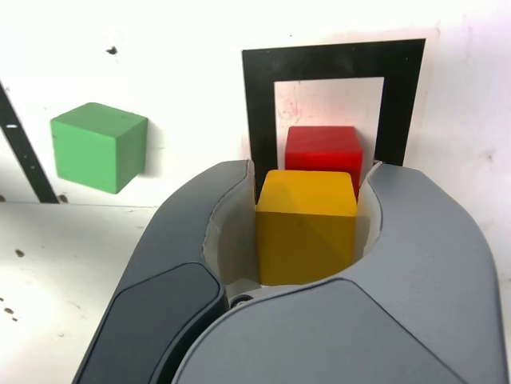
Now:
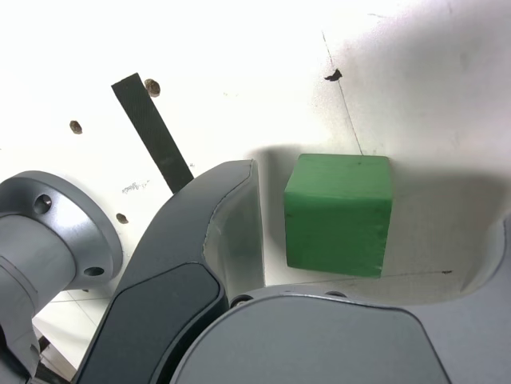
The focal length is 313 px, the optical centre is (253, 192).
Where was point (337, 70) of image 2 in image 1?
[114, 47]
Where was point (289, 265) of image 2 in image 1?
[58, 176]
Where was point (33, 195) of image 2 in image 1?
out of view
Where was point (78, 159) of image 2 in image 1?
out of view
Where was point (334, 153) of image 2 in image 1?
[114, 106]
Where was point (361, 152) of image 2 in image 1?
[131, 111]
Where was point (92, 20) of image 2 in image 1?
out of view
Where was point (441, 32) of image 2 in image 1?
[173, 42]
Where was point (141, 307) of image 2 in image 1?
on the gripper
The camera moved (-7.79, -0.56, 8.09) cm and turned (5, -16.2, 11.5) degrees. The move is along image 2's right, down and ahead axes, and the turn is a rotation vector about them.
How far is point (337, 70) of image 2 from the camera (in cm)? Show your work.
In image 1: (114, 47)
Lens distortion: small
Without the rotation = (114, 47) rotated by (-5, 16.2, -11.5) degrees = (193, 108)
Shift in x = 193 − 337 = -144 px
Pixels from centre = 193 − 253 = -60 px
Depth = (focal length × move right − pixels from centre × move ahead) ÷ shift = (313 × (-7.79) − (-60) × 8.09) ÷ (-144) = (-2438.27 − (-485.4)) ÷ (-144) = -1952.87 ÷ (-144) = 13.6 cm
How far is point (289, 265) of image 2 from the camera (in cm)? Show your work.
In image 1: (58, 176)
Lens distortion: small
Without the rotation = (58, 176) rotated by (-5, 16.2, -11.5) degrees = (167, 230)
Shift in x = 167 − 289 = -122 px
Pixels from centre = 167 − 253 = -86 px
Depth = (focal length × move right − pixels from centre × move ahead) ÷ shift = (313 × (-7.79) − (-86) × 8.09) ÷ (-122) = (-2438.27 − (-695.74)) ÷ (-122) = -1742.53 ÷ (-122) = 14.3 cm
